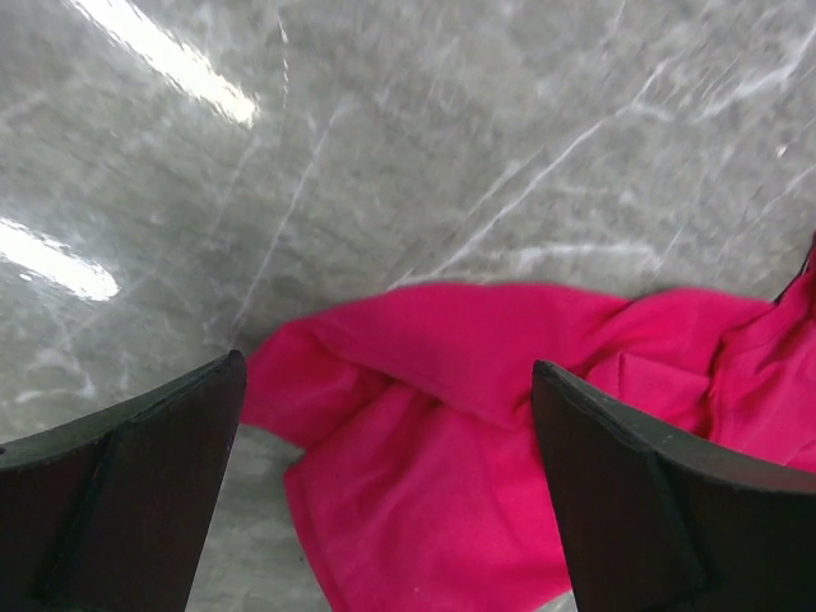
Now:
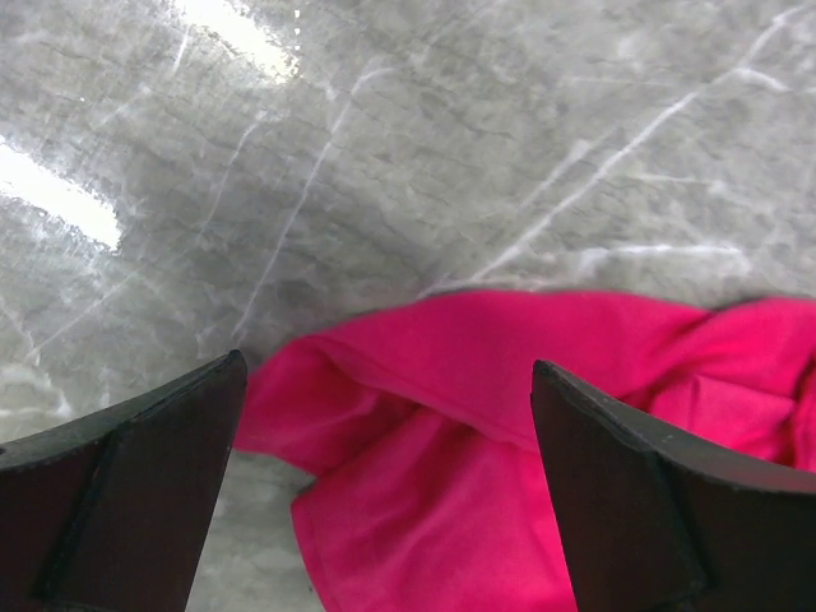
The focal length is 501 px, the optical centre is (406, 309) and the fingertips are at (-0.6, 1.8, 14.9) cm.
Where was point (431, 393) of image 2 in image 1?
[404, 368]
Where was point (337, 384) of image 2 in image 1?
[323, 361]
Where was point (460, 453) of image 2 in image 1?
[429, 422]
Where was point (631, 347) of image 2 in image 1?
[567, 330]
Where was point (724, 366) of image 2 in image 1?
[646, 346]
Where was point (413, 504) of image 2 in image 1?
[390, 470]
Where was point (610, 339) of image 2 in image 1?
[548, 323]
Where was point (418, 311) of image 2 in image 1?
[388, 300]
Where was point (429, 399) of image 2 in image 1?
[402, 374]
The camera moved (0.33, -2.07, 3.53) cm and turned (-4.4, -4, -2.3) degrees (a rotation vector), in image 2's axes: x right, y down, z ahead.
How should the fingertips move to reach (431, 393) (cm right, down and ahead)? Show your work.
Match in image 1: (404, 368)
Lens distortion: small
Without the rotation = (404, 368) rotated by (4.4, 4, 2.3) degrees = (437, 330)
Shift in y = 330 - 393 = -63 px
Pixels from centre = 330 - 309 = 21 px
Depth = (focal length * move down - pixels from centre * move ahead) / shift = (501 * (-2.07) - 21 * 3.53) / (-63) = (-1037.07 - 74.13) / (-63) = -1111.2 / (-63) = 17.6 cm
Right of the camera = (x - centre x) * depth / focal length = (431 - 406) * 17.6 / 501 = 0.9 cm
Down from the camera = (y - centre y) * depth / focal length = (393 - 309) * 17.6 / 501 = 3.0 cm
Offset = (right, down, depth) - fingertips = (0.9, 3.0, 17.6) - (-0.6, 1.8, 14.9) = (1.5, 1.2, 2.7) cm
Would closing now pinch that exact spot? no
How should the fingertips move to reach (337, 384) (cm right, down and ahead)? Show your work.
Match in image 1: (323, 361)
Lens distortion: small
Without the rotation = (323, 361) rotated by (4.4, 4, 2.3) degrees = (358, 319)
Shift in y = 319 - 384 = -65 px
Pixels from centre = 319 - 309 = 10 px
Depth = (focal length * move down - pixels from centre * move ahead) / shift = (501 * (-2.07) - 10 * 3.53) / (-65) = (-1037.07 - 35.3) / (-65) = -1072.37 / (-65) = 16.5 cm
Right of the camera = (x - centre x) * depth / focal length = (337 - 406) * 16.5 / 501 = -2.3 cm
Down from the camera = (y - centre y) * depth / focal length = (384 - 309) * 16.5 / 501 = 2.5 cm
Offset = (right, down, depth) - fingertips = (-2.3, 2.5, 16.5) - (-0.6, 1.8, 14.9) = (-1.7, 0.7, 1.6) cm
Would closing now pinch that exact spot? maybe
